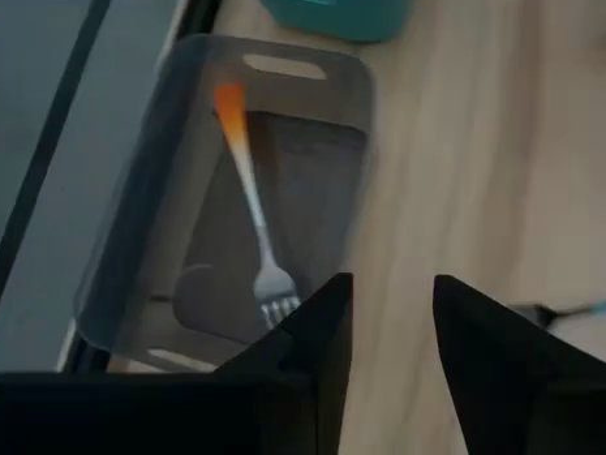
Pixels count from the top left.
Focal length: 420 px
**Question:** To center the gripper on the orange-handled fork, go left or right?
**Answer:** The answer is left.

